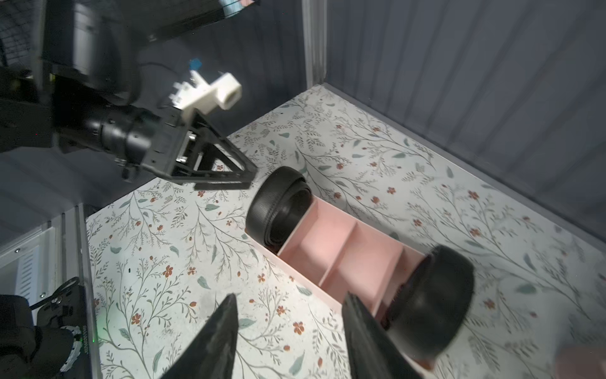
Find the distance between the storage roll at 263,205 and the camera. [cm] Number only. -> 29.6
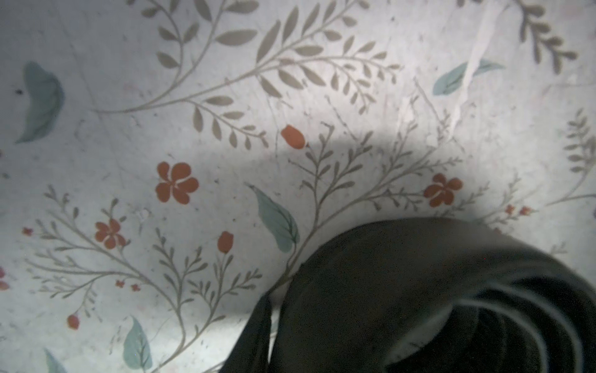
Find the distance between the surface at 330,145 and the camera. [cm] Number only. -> 7.8
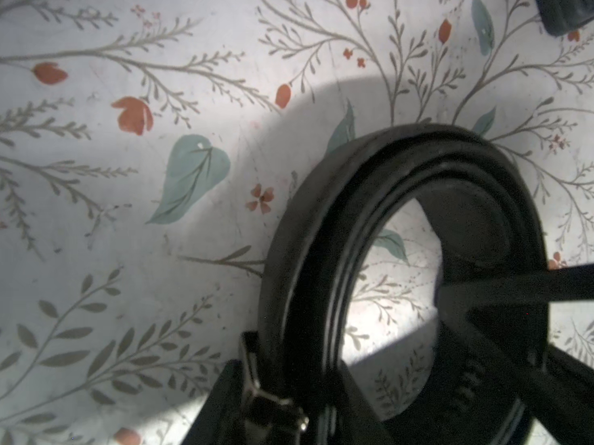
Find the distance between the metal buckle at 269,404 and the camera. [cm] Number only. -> 7.8
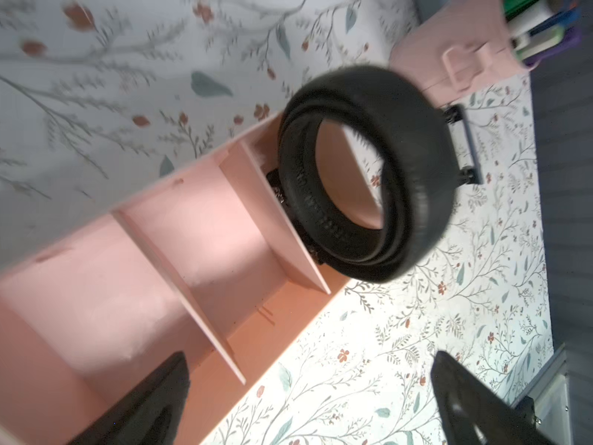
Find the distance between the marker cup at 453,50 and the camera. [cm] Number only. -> 23.7
